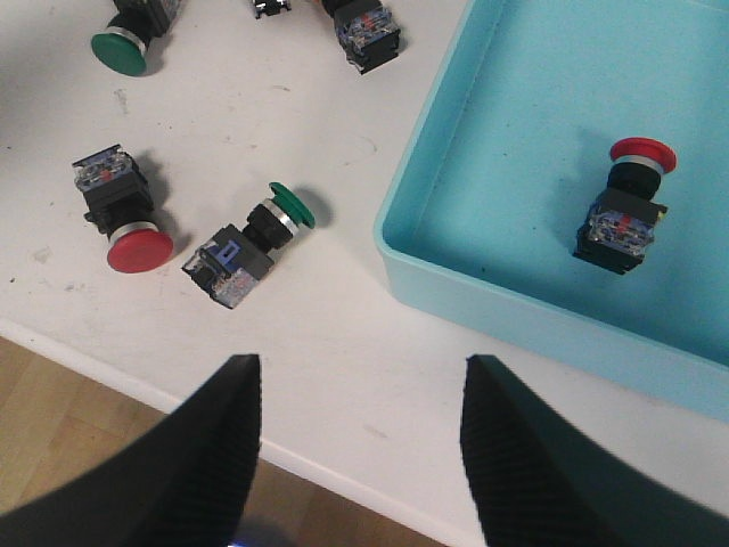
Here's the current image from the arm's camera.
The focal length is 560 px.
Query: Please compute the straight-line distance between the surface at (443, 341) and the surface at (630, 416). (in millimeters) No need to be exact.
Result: 113mm
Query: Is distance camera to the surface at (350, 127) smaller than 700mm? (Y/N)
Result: Y
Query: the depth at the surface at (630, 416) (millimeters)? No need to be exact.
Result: 324mm
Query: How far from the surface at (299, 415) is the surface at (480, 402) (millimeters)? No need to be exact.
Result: 242mm
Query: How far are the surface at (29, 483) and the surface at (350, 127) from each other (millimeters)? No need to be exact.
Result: 991mm
